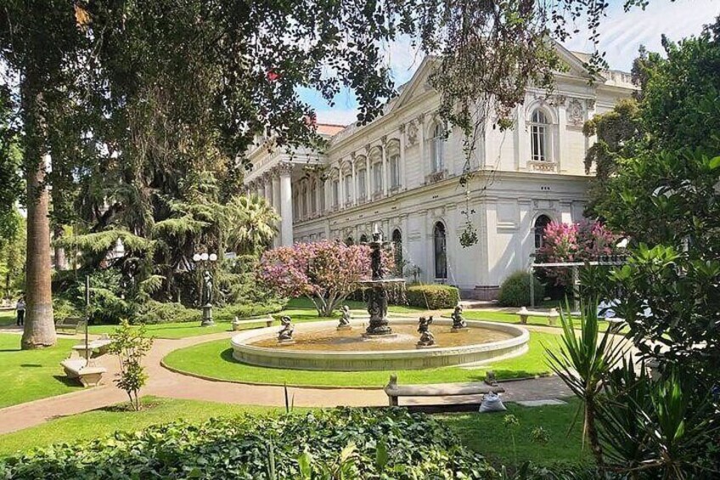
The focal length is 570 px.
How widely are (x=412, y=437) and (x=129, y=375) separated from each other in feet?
19.6

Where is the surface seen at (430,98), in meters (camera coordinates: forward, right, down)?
(37.03, 4.59, -9.13)

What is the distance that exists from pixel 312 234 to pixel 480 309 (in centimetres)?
3283

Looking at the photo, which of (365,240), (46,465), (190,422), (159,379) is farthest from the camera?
(365,240)

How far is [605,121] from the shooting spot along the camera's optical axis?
32.3 meters

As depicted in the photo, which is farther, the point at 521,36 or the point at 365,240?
the point at 365,240

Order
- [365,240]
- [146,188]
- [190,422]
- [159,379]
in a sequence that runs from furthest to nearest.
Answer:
[365,240] → [146,188] → [159,379] → [190,422]

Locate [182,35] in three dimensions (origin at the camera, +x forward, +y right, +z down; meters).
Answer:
(5.05, -1.56, -1.81)

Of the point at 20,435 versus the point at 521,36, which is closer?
the point at 521,36

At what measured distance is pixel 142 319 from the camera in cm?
2667

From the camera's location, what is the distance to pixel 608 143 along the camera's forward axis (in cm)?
3228

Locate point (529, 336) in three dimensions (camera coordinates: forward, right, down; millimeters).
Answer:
(15734, 4664, 2665)

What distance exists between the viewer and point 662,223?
4.14 meters

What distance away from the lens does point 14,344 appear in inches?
752

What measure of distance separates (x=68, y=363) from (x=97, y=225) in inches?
745

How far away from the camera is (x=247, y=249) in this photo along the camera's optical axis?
3741cm

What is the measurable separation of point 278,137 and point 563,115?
33115 millimetres

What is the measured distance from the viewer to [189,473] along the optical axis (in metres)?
4.35

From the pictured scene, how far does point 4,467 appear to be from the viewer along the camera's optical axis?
491 cm

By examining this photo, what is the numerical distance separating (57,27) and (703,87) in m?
20.1

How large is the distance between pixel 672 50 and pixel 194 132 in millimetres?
22113

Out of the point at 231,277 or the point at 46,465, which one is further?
the point at 231,277

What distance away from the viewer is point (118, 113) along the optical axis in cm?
591
